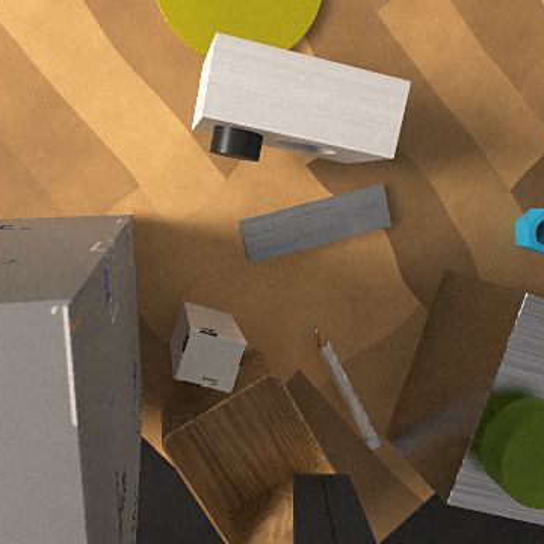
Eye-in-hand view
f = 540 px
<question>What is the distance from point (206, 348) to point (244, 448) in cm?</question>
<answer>11</answer>
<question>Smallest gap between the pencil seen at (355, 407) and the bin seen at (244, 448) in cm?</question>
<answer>3</answer>
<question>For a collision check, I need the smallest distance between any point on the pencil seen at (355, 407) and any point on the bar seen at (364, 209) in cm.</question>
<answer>5</answer>
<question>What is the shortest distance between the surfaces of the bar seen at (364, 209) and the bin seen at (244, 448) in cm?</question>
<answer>5</answer>
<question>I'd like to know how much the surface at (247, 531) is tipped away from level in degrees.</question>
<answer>90</answer>
